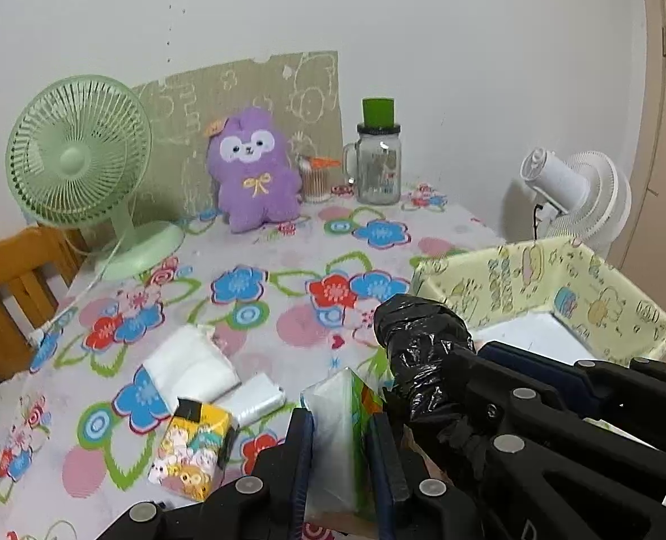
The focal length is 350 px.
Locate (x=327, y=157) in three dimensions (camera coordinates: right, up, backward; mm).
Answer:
(-11, 228, -678)

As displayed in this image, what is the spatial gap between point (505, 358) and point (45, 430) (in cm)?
41.4

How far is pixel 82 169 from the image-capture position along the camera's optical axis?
0.346 m

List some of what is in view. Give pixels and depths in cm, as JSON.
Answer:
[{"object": "tabletop", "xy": [276, 274], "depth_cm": 43.9}, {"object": "tissue pack", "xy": [336, 432], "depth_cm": 10.1}]

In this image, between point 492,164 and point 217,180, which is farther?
point 492,164

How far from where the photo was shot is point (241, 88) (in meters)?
0.561

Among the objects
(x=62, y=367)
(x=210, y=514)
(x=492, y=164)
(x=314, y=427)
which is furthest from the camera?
(x=492, y=164)

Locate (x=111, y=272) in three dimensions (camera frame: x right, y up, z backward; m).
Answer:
(-0.353, 0.011, -0.478)

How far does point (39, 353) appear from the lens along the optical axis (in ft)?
1.140

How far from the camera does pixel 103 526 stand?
0.173 meters

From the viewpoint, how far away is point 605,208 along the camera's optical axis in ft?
1.901

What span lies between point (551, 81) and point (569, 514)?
1.004 m

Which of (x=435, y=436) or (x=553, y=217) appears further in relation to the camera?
(x=553, y=217)

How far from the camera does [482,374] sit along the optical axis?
10.4 centimetres

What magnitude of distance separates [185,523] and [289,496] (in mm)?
26

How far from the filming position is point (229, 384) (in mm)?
281

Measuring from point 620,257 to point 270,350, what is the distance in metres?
1.317

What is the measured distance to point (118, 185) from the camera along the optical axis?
397 mm
